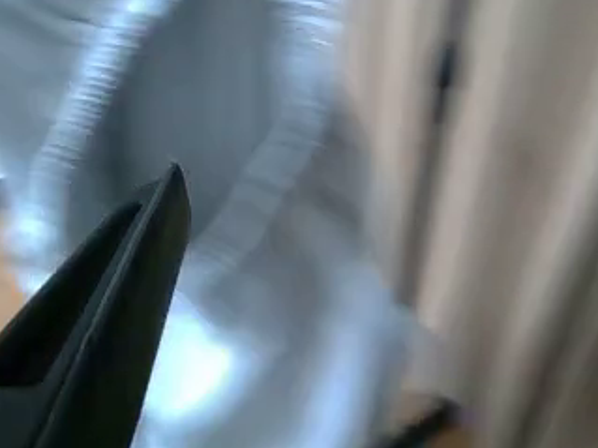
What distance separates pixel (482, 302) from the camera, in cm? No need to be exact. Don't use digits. Ninety-seven centimetres
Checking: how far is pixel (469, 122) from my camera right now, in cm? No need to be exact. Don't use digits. Eighty-eight centimetres
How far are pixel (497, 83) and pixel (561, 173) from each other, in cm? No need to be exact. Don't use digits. Seventeen centimetres
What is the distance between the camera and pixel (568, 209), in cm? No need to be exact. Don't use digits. Seventy-three centimetres
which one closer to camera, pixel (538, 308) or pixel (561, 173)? Pixel (561, 173)
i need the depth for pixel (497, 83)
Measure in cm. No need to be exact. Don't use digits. Eighty-two centimetres
